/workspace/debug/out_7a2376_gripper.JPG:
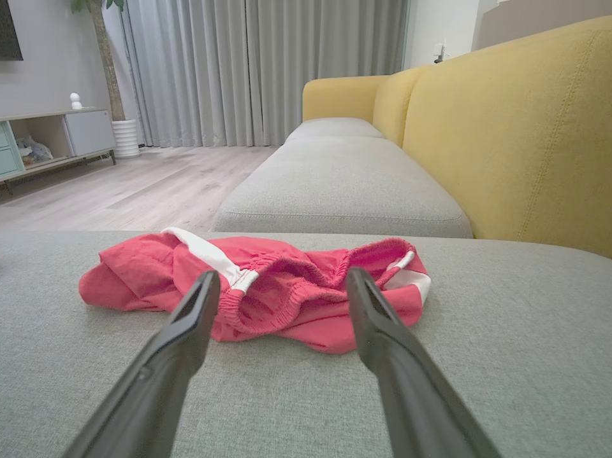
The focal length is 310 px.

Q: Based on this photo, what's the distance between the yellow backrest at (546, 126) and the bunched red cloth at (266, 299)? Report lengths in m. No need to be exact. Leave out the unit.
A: 0.55
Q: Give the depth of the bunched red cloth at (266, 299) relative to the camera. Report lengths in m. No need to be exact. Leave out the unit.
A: 0.24
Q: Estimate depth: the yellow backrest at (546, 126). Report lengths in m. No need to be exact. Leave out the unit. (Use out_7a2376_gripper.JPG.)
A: 0.54
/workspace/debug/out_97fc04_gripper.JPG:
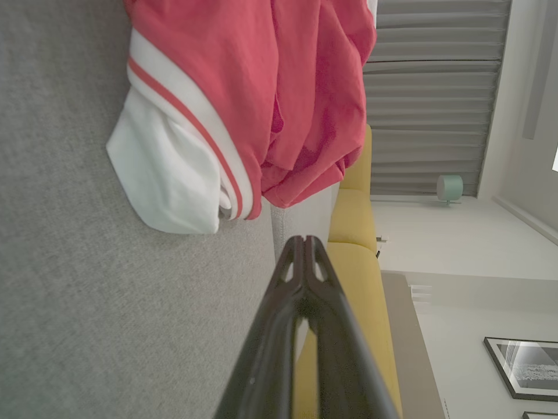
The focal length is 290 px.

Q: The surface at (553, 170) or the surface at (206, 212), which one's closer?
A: surface at (206, 212)
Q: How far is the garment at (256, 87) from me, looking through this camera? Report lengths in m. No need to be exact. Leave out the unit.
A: 0.14
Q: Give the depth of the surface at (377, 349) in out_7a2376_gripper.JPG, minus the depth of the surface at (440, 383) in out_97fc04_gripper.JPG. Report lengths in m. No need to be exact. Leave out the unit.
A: -1.28
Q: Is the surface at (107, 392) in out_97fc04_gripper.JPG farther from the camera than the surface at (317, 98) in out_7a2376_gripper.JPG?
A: No.
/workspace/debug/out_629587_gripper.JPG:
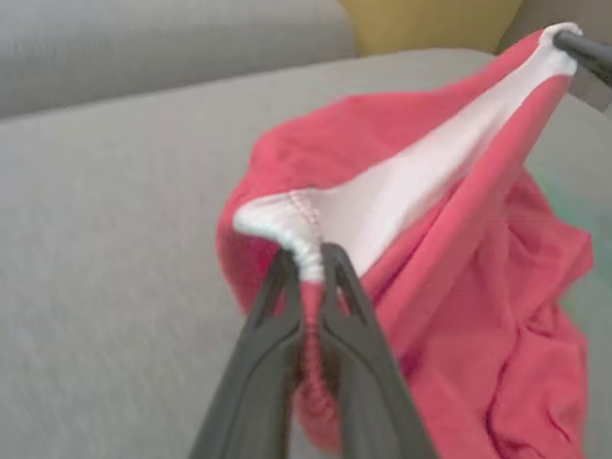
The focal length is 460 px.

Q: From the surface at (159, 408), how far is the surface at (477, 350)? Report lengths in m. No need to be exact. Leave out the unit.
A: 0.15
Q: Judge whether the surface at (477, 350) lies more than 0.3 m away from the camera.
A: No.
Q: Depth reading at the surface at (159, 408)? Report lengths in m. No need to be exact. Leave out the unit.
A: 0.18
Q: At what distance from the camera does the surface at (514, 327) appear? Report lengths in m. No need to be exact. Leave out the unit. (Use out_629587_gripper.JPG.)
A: 0.25
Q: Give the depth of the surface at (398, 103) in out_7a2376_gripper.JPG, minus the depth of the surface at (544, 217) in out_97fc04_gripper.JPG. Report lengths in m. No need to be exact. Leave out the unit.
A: -0.80
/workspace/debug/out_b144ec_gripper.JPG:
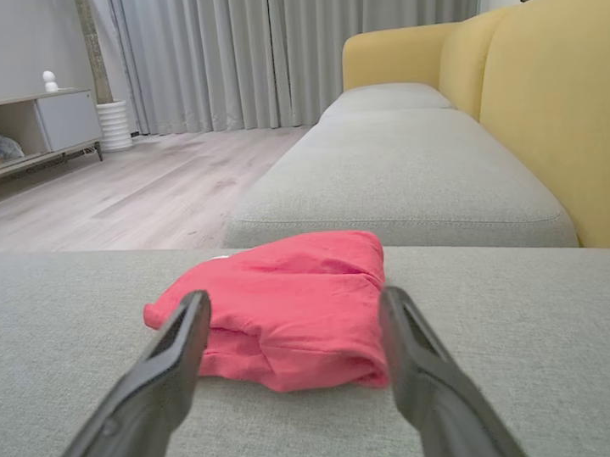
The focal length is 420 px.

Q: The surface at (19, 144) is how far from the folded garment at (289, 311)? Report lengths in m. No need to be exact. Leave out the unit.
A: 2.98
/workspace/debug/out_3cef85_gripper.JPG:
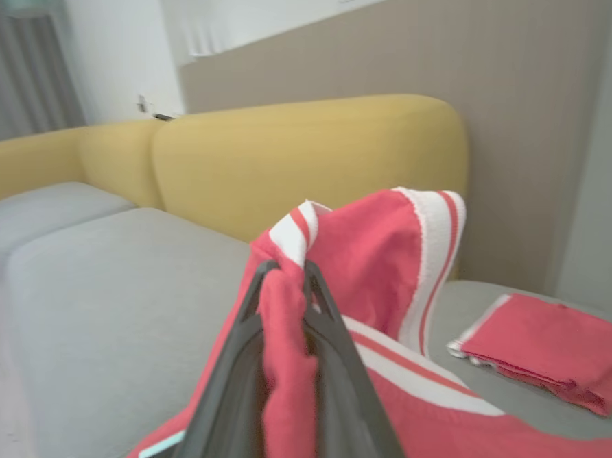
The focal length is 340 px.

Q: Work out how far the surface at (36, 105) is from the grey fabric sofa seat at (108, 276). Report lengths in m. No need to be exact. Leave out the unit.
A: 2.83
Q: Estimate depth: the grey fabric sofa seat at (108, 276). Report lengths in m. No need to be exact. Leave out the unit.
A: 0.77
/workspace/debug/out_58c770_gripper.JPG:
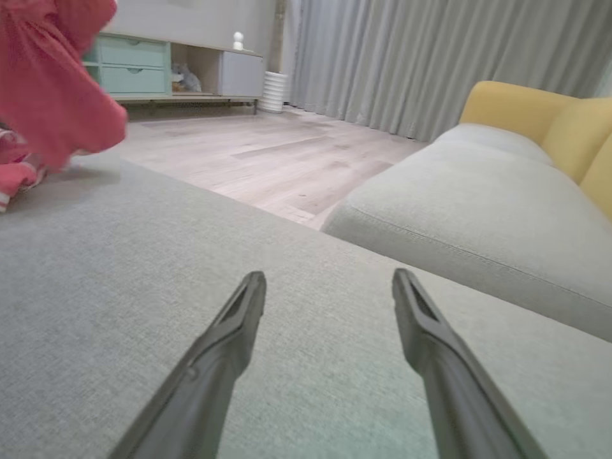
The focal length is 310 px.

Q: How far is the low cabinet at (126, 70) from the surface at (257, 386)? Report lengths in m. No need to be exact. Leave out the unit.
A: 2.28
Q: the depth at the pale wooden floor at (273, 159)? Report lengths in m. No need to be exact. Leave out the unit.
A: 1.88
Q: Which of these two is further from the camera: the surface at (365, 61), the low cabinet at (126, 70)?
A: surface at (365, 61)
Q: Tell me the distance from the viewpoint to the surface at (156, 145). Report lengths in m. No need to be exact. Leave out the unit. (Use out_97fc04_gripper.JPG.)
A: 0.13
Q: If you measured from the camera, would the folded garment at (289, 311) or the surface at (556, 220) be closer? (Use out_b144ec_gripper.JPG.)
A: folded garment at (289, 311)
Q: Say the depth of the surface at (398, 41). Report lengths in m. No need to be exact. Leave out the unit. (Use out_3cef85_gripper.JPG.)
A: 0.83
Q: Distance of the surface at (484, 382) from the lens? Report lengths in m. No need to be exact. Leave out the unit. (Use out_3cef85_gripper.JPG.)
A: 0.39
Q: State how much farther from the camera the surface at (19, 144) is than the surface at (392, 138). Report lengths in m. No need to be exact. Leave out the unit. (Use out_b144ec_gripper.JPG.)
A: 1.54
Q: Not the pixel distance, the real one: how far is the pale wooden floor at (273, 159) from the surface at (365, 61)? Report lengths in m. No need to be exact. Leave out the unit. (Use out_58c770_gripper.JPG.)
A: 2.23
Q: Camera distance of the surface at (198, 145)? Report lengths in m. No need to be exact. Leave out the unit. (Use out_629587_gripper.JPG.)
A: 0.31
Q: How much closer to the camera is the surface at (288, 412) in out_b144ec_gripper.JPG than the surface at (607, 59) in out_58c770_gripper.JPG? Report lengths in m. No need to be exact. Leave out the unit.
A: 2.24
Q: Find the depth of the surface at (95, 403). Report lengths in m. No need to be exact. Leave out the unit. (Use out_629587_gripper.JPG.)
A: 0.18
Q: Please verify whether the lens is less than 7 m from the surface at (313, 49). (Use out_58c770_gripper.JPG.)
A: Yes.
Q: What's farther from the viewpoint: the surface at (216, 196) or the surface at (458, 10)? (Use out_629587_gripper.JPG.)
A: surface at (458, 10)
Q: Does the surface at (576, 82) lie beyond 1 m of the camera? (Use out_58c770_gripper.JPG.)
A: Yes.
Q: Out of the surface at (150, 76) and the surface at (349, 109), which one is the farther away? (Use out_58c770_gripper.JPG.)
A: surface at (349, 109)
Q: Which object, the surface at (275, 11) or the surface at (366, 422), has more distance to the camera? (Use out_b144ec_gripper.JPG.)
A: surface at (275, 11)
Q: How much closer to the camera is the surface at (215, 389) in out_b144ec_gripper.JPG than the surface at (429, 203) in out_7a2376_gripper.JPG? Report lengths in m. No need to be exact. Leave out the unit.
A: 0.45
